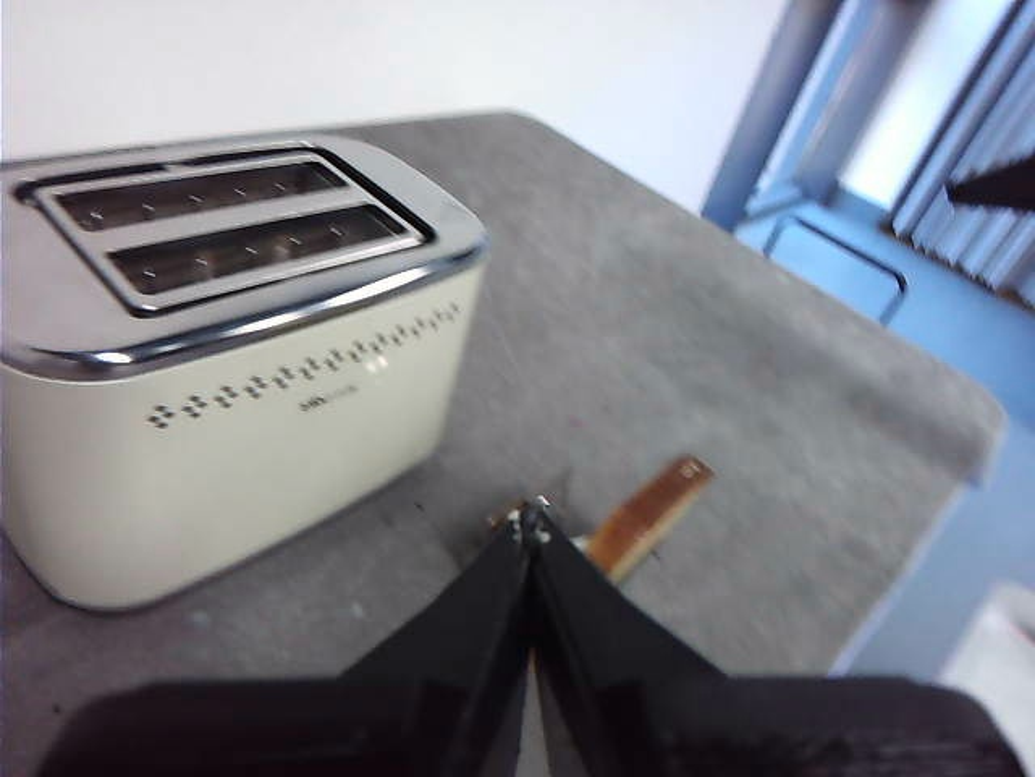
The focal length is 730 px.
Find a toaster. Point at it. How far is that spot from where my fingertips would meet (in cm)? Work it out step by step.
Where the fingertips would meet: pixel (529, 538), depth ≈ 13.3 cm
Toaster: pixel (238, 316), depth ≈ 30.2 cm
Forward = object depth - fingertip depth = 30.2 - 13.3 = 16.9 cm
Right of the fingertips ≈ -11.9 cm
Down from the fingertips ≈ -5.7 cm
Straight-line distance = √(forward² + right² + down²) = √(16.9² + (-11.9)² + (-5.7)²) = 21.4 cm
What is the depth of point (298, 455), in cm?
37.5
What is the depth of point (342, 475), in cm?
41.7
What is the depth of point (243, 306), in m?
0.306
